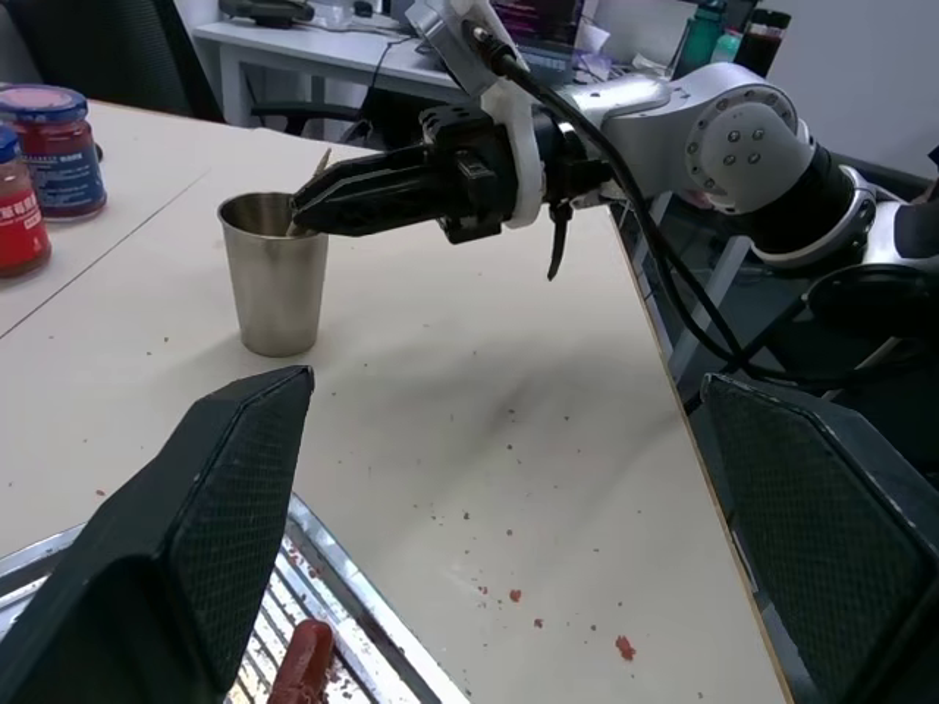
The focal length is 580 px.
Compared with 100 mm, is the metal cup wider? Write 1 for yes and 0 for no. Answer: 0
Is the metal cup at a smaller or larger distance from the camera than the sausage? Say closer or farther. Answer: Farther.
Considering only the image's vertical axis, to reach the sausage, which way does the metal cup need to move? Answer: Down.
